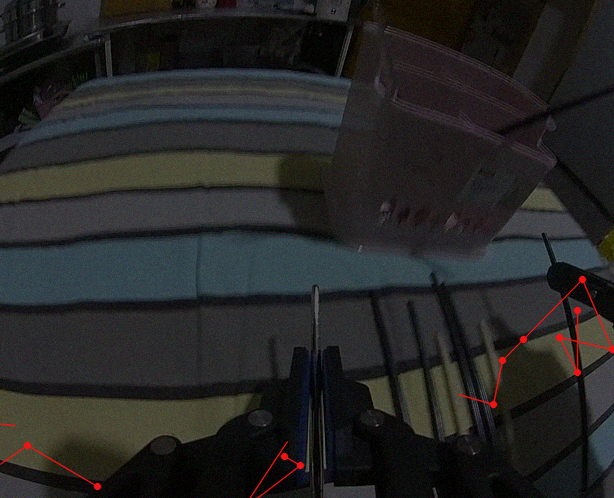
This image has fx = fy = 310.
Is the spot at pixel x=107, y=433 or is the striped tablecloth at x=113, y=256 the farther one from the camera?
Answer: Between the spot at pixel x=107, y=433 and the striped tablecloth at x=113, y=256, the object deeper in the scene is the striped tablecloth at x=113, y=256.
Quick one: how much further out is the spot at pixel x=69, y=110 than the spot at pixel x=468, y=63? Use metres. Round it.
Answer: The depth offset of the spot at pixel x=69, y=110 relative to the spot at pixel x=468, y=63 is 0.10 m.
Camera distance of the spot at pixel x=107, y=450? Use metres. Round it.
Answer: Along the camera's viewing axis, the spot at pixel x=107, y=450 is 0.11 m out.
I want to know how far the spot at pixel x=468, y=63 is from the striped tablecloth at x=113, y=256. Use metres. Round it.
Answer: In the real scene, the spot at pixel x=468, y=63 and the striped tablecloth at x=113, y=256 are separated by 0.30 m, point to point.
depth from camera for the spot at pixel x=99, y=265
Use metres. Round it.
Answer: In this image, the depth of the spot at pixel x=99, y=265 is roughly 0.17 m.
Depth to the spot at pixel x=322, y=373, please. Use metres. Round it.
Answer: The spot at pixel x=322, y=373 is at a depth of 0.11 m.
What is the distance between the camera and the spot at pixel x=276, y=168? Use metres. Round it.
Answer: Along the camera's viewing axis, the spot at pixel x=276, y=168 is 0.26 m out.
